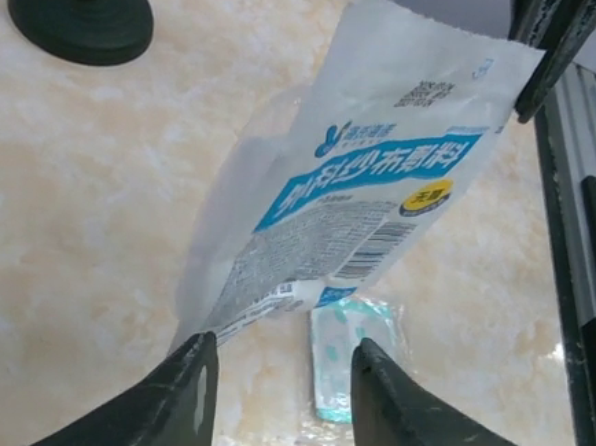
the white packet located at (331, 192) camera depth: 6 inches
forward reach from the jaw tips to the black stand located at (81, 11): 14 inches
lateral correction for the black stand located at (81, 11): 6 inches to the left
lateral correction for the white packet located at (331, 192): right
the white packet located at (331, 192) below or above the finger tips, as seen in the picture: above
